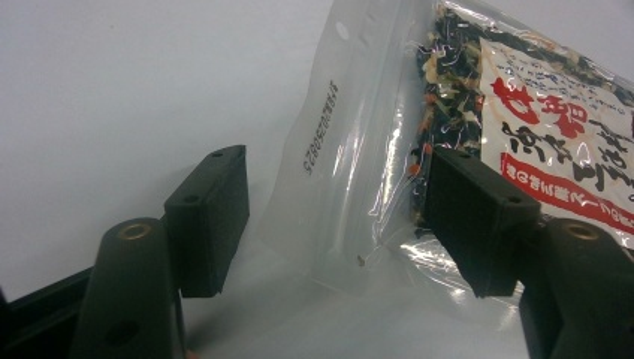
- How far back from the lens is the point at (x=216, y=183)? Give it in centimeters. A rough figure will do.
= 7
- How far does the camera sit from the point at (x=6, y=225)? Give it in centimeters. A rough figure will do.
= 8
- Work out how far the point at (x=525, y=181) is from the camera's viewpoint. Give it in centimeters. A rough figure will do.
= 11
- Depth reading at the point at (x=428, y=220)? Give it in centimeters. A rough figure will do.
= 10
